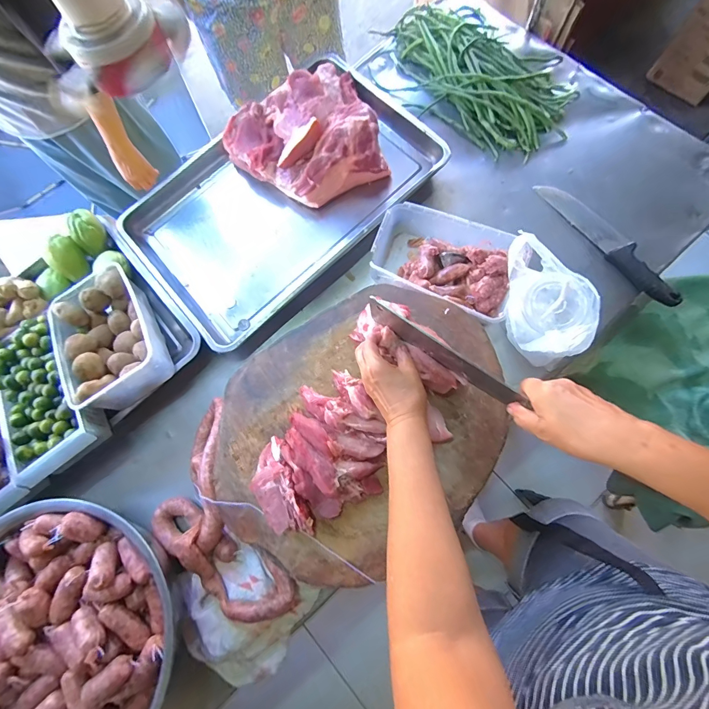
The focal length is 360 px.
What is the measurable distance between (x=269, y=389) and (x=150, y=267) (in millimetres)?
364

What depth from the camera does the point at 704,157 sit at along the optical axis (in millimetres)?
696

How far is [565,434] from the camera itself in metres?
0.36

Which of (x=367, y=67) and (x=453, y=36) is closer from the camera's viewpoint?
(x=453, y=36)

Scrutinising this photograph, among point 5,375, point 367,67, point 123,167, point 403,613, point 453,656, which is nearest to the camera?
point 453,656

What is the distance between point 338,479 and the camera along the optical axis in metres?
0.50

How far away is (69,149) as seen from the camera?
2.983 ft

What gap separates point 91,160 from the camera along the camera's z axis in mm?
939

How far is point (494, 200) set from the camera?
2.297ft

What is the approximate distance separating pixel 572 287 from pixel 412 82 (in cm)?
58.8

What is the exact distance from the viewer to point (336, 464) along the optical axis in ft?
1.64

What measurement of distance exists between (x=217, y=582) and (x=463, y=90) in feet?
3.29

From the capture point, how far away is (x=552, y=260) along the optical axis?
56.5cm

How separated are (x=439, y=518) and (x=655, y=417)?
635 millimetres

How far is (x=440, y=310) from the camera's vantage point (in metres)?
0.58

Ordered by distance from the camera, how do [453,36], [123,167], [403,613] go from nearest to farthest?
[403,613], [453,36], [123,167]

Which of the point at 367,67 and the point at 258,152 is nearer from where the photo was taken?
the point at 258,152

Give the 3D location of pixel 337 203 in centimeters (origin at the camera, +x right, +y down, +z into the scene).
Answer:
(-3.5, -31.3, 74.5)

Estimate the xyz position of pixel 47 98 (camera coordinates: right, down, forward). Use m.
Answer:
(-0.673, -0.561, 0.788)

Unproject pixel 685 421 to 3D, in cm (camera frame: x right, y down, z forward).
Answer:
(66.1, 13.3, 71.5)

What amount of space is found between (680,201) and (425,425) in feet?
2.22

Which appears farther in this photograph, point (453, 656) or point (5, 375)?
point (5, 375)

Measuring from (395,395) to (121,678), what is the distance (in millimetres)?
518
